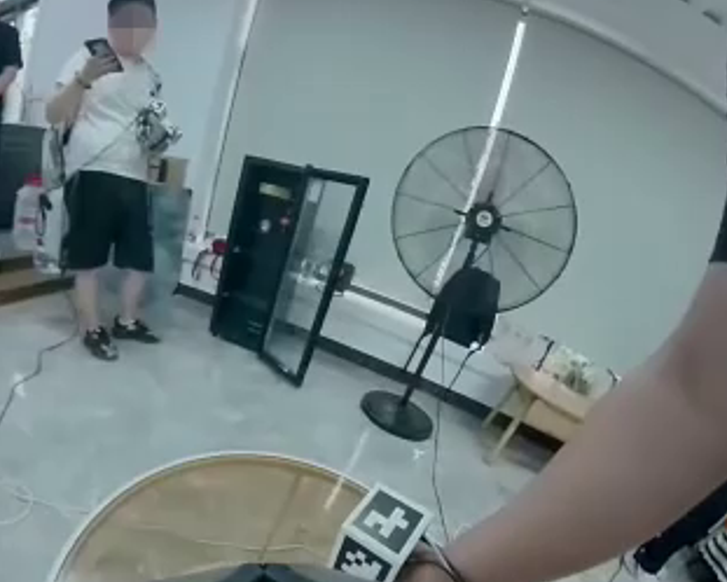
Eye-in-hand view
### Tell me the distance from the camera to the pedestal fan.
about 1.57 m

